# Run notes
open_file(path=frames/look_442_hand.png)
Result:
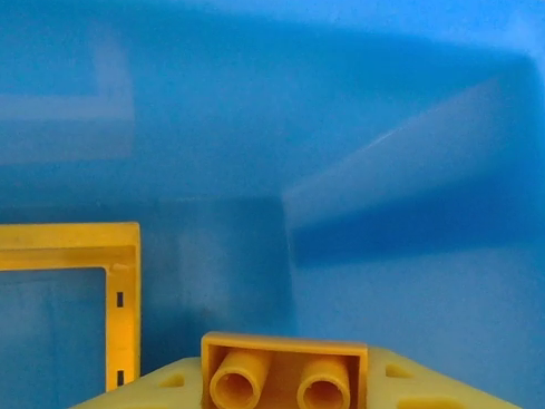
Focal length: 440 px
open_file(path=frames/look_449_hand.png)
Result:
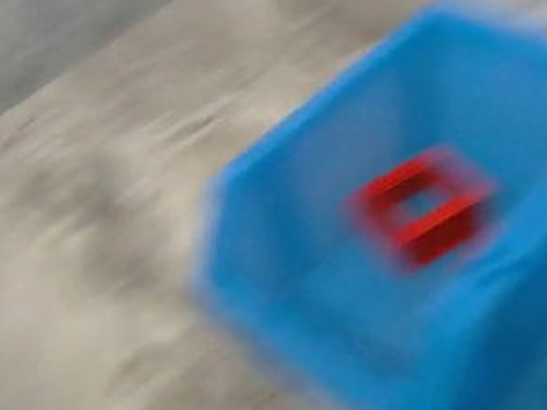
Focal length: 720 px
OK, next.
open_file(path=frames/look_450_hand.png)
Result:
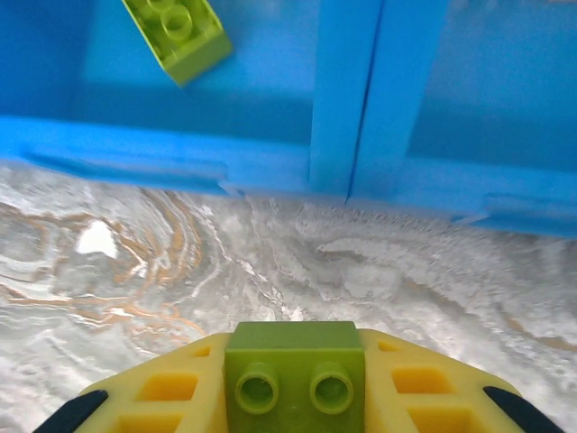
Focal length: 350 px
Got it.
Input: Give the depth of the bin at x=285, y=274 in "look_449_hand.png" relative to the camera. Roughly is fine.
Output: The picture puts the bin at x=285, y=274 in "look_449_hand.png" at a depth of 18 in.
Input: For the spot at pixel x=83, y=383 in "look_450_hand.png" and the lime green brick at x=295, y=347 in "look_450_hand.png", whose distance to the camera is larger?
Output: When the spot at pixel x=83, y=383 in "look_450_hand.png" and the lime green brick at x=295, y=347 in "look_450_hand.png" are compared by camera distance, the farther is the spot at pixel x=83, y=383 in "look_450_hand.png".
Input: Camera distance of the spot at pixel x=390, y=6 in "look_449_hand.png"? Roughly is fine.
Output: Measured from the camera, the spot at pixel x=390, y=6 in "look_449_hand.png" is 27 in away.
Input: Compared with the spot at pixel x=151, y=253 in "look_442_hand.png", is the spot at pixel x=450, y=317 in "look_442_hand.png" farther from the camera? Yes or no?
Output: no
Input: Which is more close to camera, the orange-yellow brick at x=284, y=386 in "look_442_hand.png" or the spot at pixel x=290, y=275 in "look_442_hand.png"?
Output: Weighing the orange-yellow brick at x=284, y=386 in "look_442_hand.png" against the spot at pixel x=290, y=275 in "look_442_hand.png" for camera distance, the nearer is the orange-yellow brick at x=284, y=386 in "look_442_hand.png".
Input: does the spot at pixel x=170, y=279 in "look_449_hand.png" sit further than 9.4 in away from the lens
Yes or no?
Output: yes
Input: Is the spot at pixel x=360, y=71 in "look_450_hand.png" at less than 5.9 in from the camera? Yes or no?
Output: yes
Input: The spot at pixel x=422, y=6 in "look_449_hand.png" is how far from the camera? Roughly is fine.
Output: The spot at pixel x=422, y=6 in "look_449_hand.png" appears at a camera distance of 27 in.
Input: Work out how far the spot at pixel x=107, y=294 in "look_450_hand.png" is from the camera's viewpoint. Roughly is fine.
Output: Measured from the camera, the spot at pixel x=107, y=294 in "look_450_hand.png" is 7 in away.
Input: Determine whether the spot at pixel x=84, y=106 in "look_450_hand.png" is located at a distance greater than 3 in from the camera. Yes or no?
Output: yes
